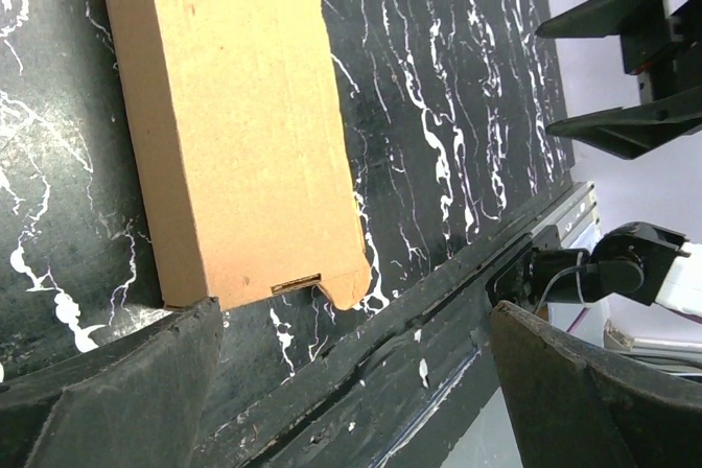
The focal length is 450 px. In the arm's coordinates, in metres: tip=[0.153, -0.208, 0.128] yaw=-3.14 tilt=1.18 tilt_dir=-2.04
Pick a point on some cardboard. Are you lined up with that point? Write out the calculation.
Cardboard: at (227, 63)
Going straight down, the gripper lands at: (242, 305)
Offset right in the picture ≈ -0.013 m
Offset up in the picture ≈ 0.103 m
Picture right, in the arm's axes = (cos(yaw), sin(yaw)) = (cos(-3.14), sin(-3.14)) = (-1.000, -0.002)
Picture up, in the arm's axes = (-sin(yaw), cos(yaw)) = (0.002, -1.000)
Move = offset right · picture right + offset up · picture up = -0.013 · (-1.000, -0.002) + 0.103 · (0.002, -1.000) = (0.013, -0.103) m
Target = tip + move = (0.153, -0.208) + (0.013, -0.103) = (0.166, -0.311) m
Length of the move = √(0.013² + (-0.103)²) = 0.104 m
Lined up (within 0.02 m)? 0.104 ≥ 0.02, so no
